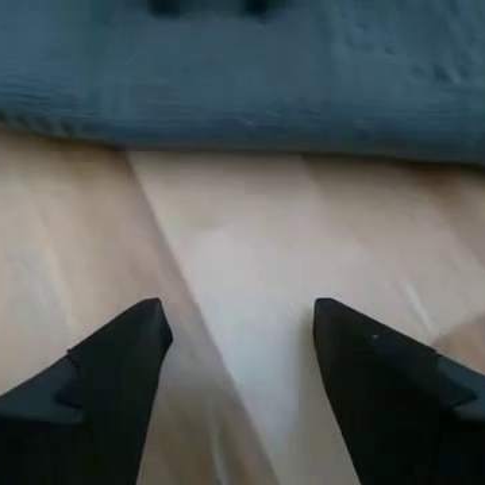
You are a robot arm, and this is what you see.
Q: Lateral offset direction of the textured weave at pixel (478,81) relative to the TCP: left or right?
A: right
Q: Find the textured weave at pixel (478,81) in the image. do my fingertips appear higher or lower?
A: lower
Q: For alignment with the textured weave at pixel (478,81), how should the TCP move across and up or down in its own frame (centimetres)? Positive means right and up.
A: (7, 6)
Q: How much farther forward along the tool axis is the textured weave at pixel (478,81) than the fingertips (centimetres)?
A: 5
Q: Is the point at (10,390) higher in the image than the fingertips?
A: no
